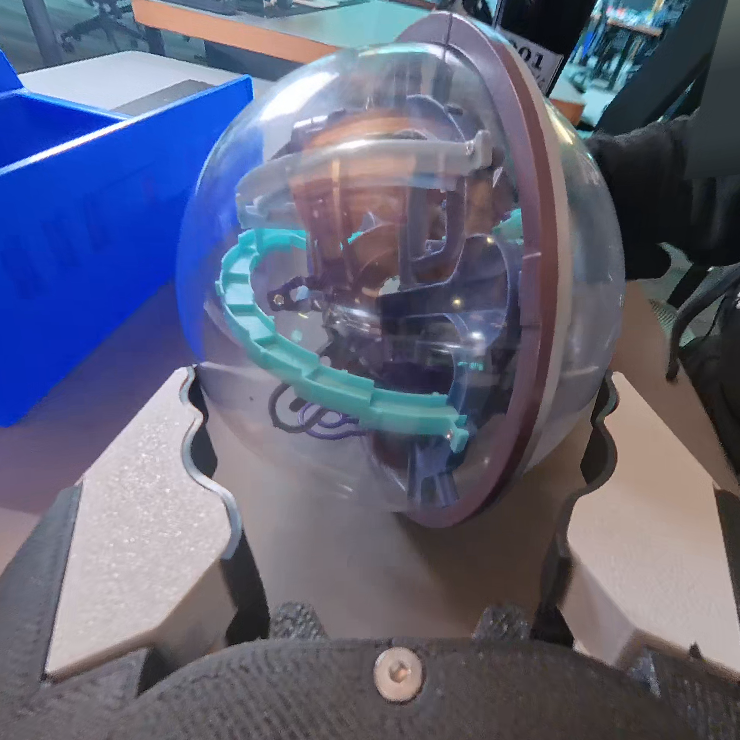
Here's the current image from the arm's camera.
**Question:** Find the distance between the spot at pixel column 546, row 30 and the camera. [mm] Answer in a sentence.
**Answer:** The z-distance from the camera to the spot at pixel column 546, row 30 is 211 mm.

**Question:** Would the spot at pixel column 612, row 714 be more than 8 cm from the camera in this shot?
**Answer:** No

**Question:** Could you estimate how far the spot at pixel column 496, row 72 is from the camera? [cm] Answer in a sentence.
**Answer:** The range from the camera to the spot at pixel column 496, row 72 is 9.8 cm.

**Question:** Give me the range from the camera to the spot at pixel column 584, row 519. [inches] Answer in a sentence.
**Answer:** The spot at pixel column 584, row 519 has a depth from the camera of 2.8 in.

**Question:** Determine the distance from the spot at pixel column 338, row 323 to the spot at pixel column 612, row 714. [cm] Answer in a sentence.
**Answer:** In the real scene, the spot at pixel column 338, row 323 and the spot at pixel column 612, row 714 are separated by 9.1 cm, point to point.

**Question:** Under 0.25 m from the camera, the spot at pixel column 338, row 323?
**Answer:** Yes

